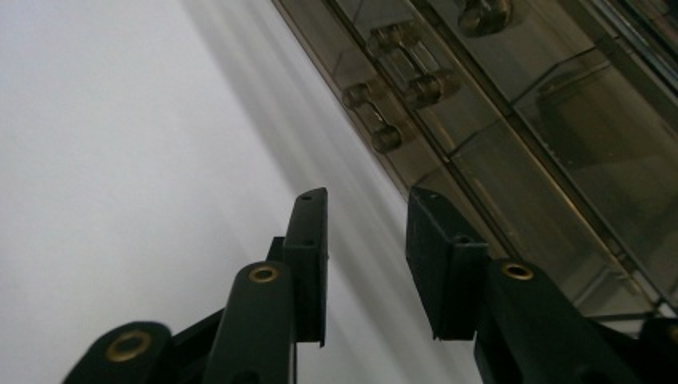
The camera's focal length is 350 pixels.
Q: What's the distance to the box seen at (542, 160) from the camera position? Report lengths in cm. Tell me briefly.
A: The box seen at (542, 160) lies at roughly 11 cm from the camera.
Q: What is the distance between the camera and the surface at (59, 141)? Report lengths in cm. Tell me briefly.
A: From where the picture was taken, the surface at (59, 141) is about 13 cm away.
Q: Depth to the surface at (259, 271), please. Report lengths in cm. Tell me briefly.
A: Relative to the camera, the surface at (259, 271) sits at a depth of 7 cm.
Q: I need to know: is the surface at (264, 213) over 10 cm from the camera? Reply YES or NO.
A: YES
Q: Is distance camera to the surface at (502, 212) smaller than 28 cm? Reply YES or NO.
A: YES
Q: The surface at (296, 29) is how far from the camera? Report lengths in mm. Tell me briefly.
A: The depth of the surface at (296, 29) is 186 mm.
